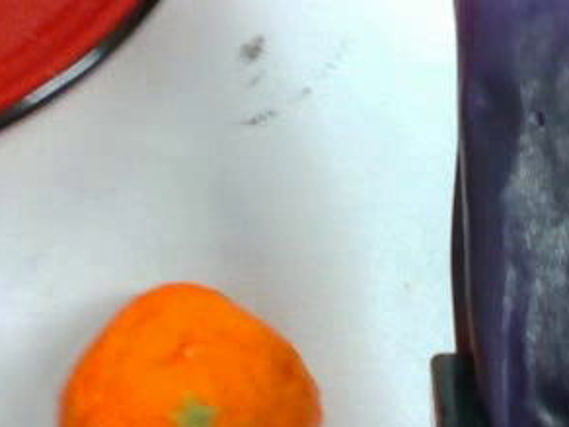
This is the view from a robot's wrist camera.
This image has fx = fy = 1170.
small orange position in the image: (191, 408)
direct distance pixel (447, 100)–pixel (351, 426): 10 cm
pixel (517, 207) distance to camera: 17 cm
